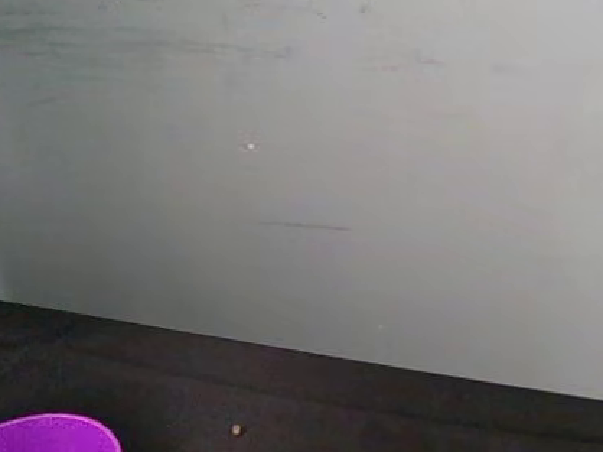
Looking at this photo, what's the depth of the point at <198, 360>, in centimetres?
Somewhere near 35.6 cm.
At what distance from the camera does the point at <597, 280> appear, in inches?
That's 22.3 in.
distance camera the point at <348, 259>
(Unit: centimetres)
The depth is 66.4 cm.
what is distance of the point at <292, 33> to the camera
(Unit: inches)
Roughly 23.1 in.
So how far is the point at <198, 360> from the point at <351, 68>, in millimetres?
Roughly 346 mm.
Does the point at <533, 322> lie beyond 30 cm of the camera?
yep
